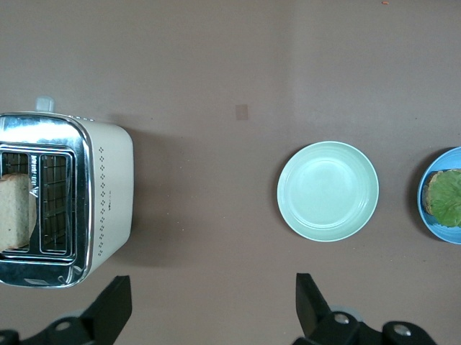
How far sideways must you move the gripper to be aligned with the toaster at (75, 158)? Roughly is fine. left 20 cm
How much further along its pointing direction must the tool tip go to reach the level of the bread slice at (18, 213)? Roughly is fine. ~21 cm
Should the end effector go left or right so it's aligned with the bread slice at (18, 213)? left
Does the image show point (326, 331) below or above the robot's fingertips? below
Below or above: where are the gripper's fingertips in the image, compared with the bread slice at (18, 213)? below
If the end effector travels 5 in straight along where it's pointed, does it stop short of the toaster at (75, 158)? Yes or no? yes
